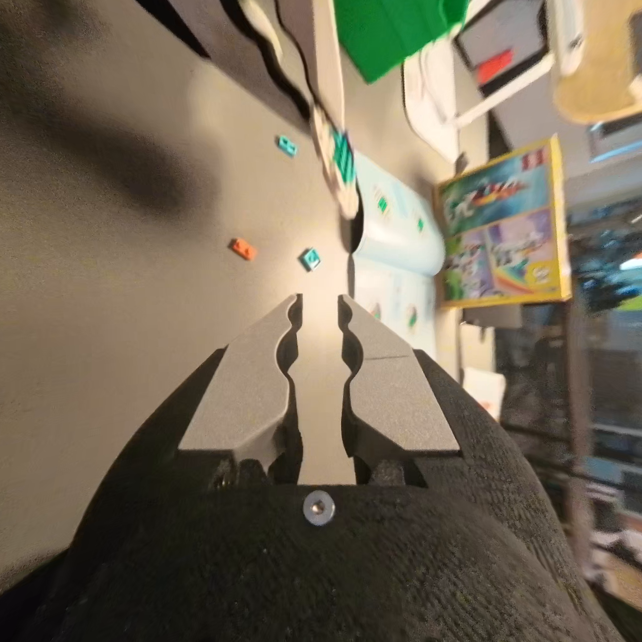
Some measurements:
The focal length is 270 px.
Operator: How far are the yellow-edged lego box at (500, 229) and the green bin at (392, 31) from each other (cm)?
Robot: 24.8
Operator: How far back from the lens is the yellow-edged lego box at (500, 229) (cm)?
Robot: 35.1
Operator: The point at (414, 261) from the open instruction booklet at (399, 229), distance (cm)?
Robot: 5.1
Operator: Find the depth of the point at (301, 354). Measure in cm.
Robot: 23.3
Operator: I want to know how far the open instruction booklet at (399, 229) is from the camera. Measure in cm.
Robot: 30.8
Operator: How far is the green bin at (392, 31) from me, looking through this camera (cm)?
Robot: 26.3
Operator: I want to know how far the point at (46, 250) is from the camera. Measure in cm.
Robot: 13.3
